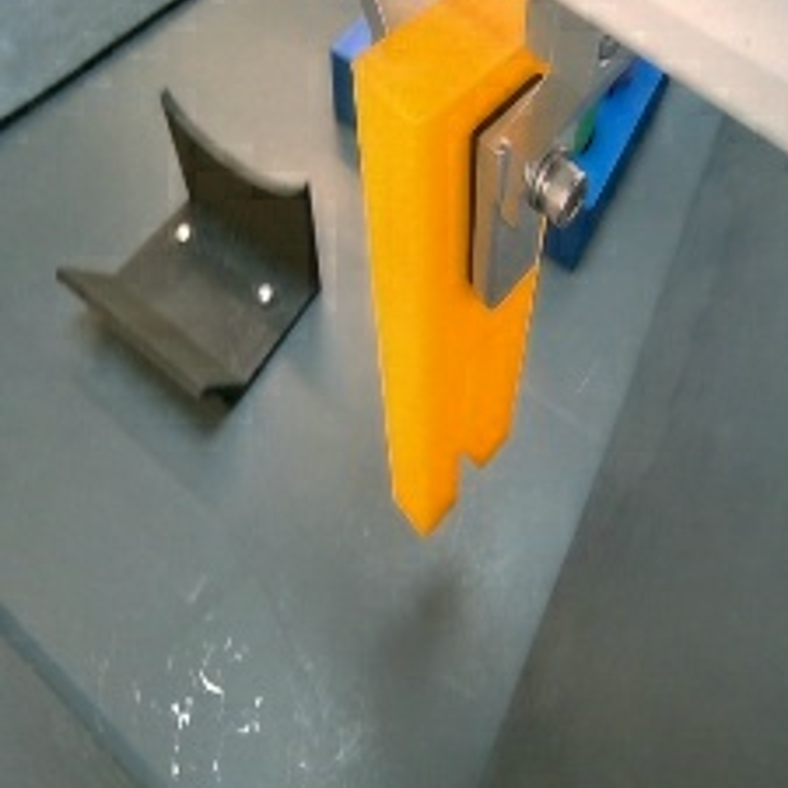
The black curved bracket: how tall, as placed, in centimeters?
6.2 cm
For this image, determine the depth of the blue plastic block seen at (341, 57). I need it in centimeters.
43.6 cm
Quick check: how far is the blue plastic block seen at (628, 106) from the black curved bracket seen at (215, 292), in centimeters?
32.6 cm
